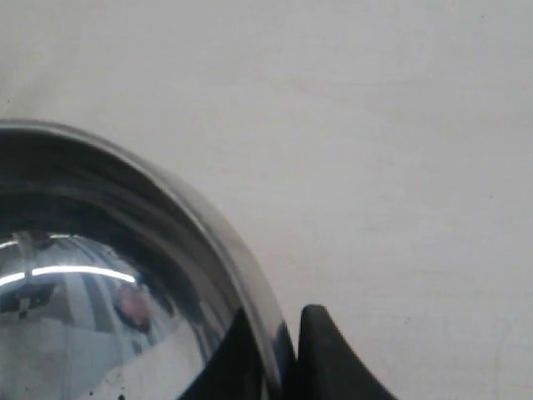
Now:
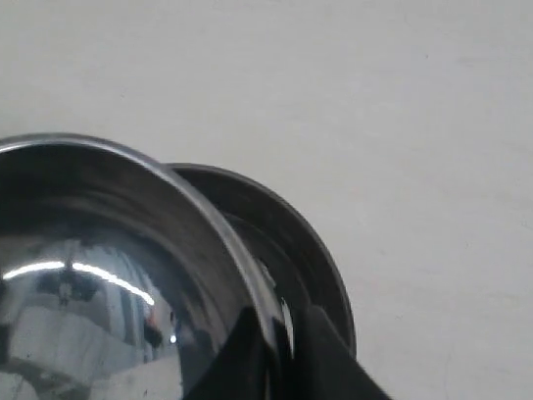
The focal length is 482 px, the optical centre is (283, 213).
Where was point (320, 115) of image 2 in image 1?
[254, 56]
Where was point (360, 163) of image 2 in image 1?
[317, 106]
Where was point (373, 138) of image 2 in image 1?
[330, 70]
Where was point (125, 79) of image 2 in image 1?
[2, 70]
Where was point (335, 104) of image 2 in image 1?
[271, 37]
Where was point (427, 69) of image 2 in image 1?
out of view
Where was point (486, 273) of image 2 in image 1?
[530, 222]
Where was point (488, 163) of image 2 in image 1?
[499, 66]
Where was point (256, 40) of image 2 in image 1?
out of view
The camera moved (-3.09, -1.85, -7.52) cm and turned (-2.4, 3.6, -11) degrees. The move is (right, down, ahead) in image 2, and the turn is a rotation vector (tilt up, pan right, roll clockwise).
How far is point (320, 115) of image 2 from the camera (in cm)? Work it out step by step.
In image 1: (254, 56)
Lens distortion: small
Without the rotation = (254, 56) rotated by (2.4, -3.6, 11) degrees = (256, 27)
Disparity in y = 27 - 115 = -88 px
Pixels from centre = 27 - 213 = -186 px
Depth = (focal length * move down - pixels from centre * move ahead) / disparity = (482 * (-1.85) - (-186) * (-7.52)) / (-88) = (-891.7 - 1398.72) / (-88) = -2290.42 / (-88) = 26.0 cm
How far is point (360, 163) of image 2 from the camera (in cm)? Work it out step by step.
In image 1: (317, 106)
Lens distortion: small
Without the rotation = (317, 106) rotated by (2.4, -3.6, 11) degrees = (309, 91)
Disparity in y = 91 - 163 = -72 px
Pixels from centre = 91 - 213 = -122 px
Depth = (focal length * move down - pixels from centre * move ahead) / disparity = (482 * (-1.85) - (-122) * (-7.52)) / (-72) = (-891.7 - 917.44) / (-72) = -1809.14 / (-72) = 25.1 cm
